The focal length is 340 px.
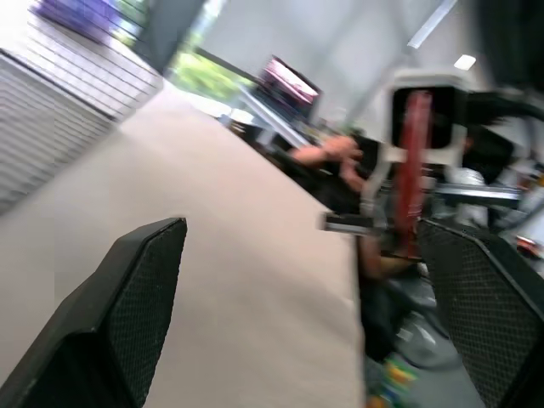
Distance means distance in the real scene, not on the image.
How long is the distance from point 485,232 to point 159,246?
0.252ft

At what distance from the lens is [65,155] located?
0.29 m

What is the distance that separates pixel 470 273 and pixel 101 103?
0.43m

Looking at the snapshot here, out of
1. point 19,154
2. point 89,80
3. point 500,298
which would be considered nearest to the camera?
point 500,298

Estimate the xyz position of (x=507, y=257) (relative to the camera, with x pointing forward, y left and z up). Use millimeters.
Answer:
(70, -50, -11)

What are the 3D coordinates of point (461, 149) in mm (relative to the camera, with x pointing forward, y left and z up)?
(199, -113, 33)

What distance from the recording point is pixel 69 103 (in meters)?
0.36

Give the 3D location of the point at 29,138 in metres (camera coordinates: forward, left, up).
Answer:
(0.275, 0.199, 0.055)

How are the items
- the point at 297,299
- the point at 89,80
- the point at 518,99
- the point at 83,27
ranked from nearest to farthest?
the point at 518,99
the point at 297,299
the point at 89,80
the point at 83,27

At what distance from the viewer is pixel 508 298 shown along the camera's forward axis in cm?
6.4

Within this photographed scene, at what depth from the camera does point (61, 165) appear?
275 millimetres

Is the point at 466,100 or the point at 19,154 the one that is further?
the point at 19,154

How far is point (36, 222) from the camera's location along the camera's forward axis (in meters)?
0.21

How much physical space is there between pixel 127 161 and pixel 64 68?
181 mm

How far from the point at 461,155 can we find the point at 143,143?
0.33 metres

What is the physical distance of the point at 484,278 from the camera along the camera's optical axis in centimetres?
7.0

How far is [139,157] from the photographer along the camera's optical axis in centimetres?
36.7

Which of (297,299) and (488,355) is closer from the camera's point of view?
(488,355)

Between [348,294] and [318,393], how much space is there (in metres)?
0.19

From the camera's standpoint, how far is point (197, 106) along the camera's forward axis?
65.5 cm

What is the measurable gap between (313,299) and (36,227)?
0.837 ft

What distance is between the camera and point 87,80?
431 millimetres

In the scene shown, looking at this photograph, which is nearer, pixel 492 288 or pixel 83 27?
pixel 492 288
